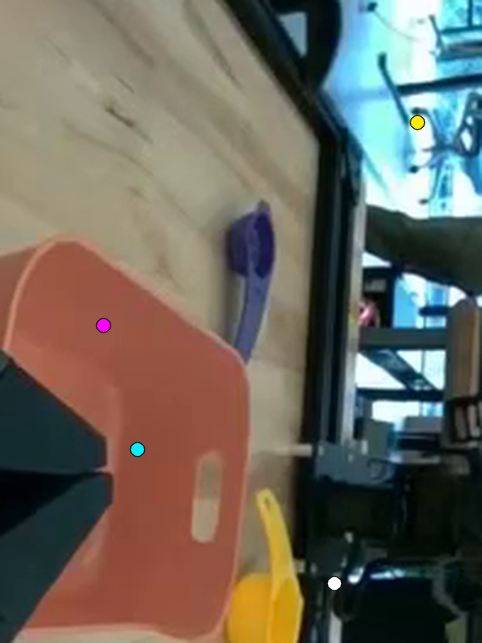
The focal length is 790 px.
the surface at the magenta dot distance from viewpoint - 356 mm
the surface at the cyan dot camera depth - 438 mm
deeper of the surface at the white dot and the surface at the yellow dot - the surface at the yellow dot
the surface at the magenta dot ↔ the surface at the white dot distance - 523 mm
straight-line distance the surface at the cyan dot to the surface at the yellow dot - 4343 mm
